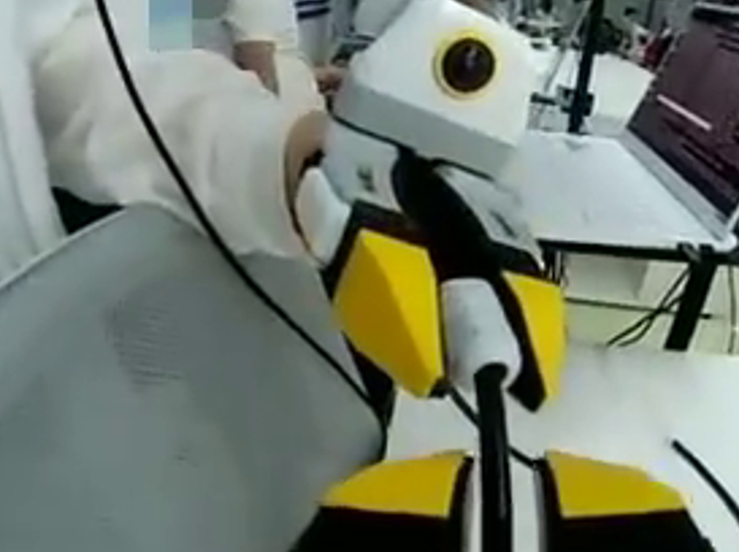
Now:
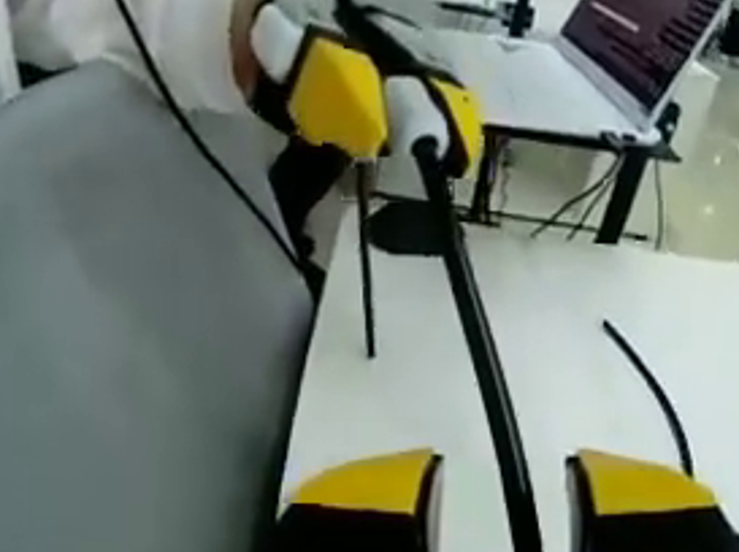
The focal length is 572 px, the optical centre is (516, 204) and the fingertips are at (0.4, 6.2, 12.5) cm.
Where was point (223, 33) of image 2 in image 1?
[276, 177]
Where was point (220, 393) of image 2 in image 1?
[280, 524]
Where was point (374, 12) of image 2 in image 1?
[442, 164]
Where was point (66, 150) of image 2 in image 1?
[115, 298]
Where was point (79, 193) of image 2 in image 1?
[135, 341]
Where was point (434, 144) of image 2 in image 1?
[502, 373]
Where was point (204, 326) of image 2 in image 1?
[269, 471]
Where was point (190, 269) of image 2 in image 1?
[254, 416]
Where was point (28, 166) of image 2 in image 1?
[77, 317]
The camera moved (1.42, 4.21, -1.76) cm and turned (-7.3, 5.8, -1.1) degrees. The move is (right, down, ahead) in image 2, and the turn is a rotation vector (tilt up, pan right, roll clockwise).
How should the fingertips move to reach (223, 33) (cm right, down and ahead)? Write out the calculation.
Match in image 1: (276, 177)
Lens distortion: too large to triangulate
Estimated depth ~ 26.9 cm
Right of the camera ~ -15.7 cm
Down from the camera ~ -9.2 cm
Offset = (right, down, depth) - fingertips = (-15.7, -9.2, 26.9) - (0.4, 6.2, 12.5) = (-16.1, -15.4, 14.4) cm
Would the fingertips close on that exact spot? no
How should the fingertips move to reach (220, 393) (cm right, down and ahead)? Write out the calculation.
Match in image 1: (280, 524)
Lens distortion: too large to triangulate
Estimated depth ~ 30.0 cm
Right of the camera ~ -17.9 cm
Down from the camera ~ 11.5 cm
Offset = (right, down, depth) - fingertips = (-17.9, 11.5, 30.0) - (0.4, 6.2, 12.5) = (-18.3, 5.3, 17.5) cm
Would the fingertips close on that exact spot? no
